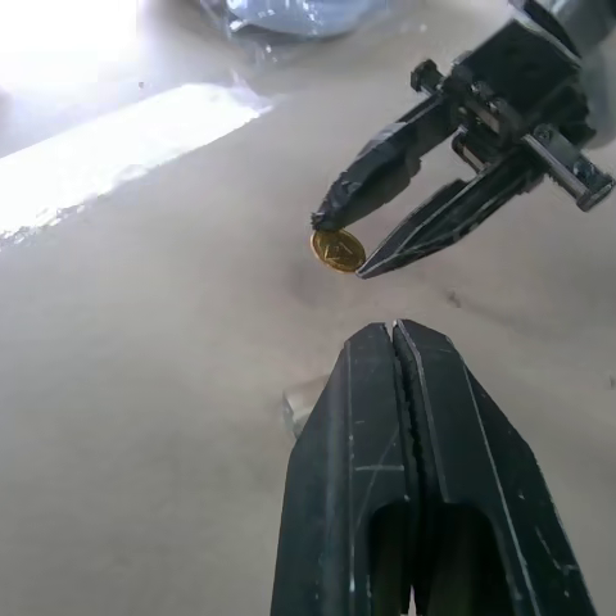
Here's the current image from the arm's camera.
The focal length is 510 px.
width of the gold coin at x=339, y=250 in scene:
2.2 centimeters
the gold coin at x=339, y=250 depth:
19.6 centimeters
